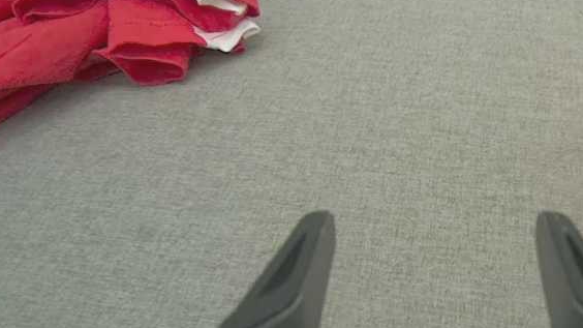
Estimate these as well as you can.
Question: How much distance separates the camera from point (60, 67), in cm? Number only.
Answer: 27.1

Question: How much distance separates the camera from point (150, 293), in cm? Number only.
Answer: 18.8

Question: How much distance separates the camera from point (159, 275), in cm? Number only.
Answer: 19.3

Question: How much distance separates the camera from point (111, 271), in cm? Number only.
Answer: 19.9

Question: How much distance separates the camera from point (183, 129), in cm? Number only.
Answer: 24.9

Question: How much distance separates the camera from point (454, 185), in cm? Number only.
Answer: 19.2

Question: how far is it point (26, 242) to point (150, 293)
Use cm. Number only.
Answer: 6.1

